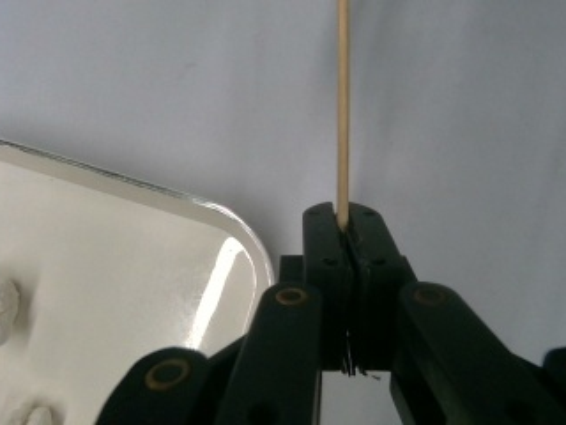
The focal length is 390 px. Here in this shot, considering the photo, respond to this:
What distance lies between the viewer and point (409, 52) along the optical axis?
144 mm

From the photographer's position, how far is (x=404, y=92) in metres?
0.144

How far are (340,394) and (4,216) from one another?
14.8 cm

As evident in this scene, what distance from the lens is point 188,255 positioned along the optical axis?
14.8cm

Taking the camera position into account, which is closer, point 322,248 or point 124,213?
point 322,248

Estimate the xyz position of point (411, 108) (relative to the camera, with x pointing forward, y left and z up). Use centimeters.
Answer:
(14.3, -4.9, 3.9)

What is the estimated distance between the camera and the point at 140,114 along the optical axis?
154mm

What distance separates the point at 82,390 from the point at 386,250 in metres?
0.135

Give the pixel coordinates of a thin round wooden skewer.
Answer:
(344,107)

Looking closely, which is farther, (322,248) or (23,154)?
(23,154)

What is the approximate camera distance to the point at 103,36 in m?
0.157

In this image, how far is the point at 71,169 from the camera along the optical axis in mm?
140

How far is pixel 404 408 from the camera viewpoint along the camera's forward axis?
69mm

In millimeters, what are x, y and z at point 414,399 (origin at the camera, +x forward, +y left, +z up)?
(66, -23, -33)

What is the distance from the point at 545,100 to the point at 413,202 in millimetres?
62

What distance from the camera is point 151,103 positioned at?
6.07 inches

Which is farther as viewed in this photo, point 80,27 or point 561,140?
point 80,27

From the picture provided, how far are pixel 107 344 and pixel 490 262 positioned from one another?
14.9 cm
